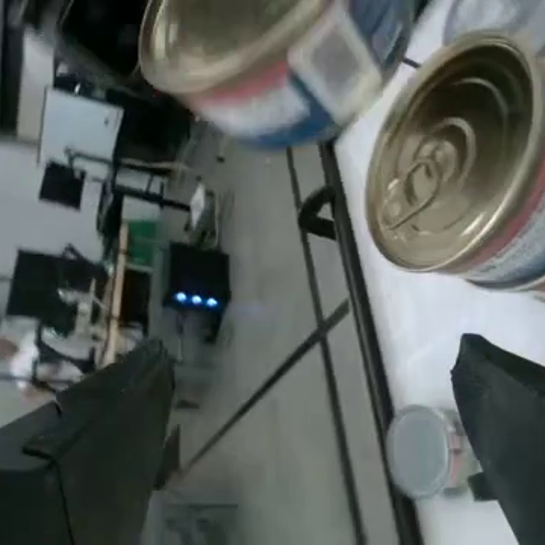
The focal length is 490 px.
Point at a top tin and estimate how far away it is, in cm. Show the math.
Pixel: (462, 141)
Endpoints: (407, 269), (507, 39)
Size in pixels = √((507 - 407)² + (269 - 39)²) = 251 px
Physical size ≈ 8.3 cm
Depth = focal length · physical size / size in pixels = 490 · 8.3 / 251 = 16.2 cm
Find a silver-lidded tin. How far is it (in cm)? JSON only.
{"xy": [498, 156], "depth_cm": 15.5}
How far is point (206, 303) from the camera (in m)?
4.130
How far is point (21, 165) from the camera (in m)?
4.801
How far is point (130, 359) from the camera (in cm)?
9.2
